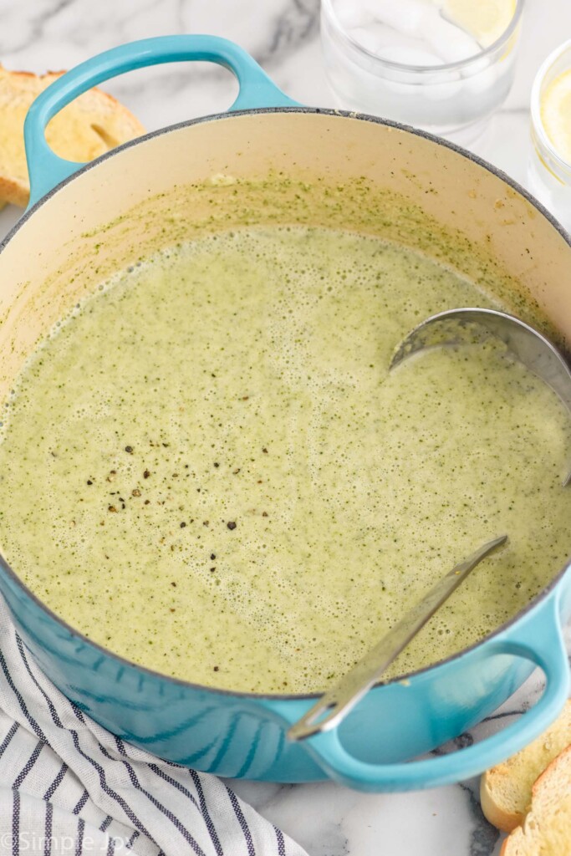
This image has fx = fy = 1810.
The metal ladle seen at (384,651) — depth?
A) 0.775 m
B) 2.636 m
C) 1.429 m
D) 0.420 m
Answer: A
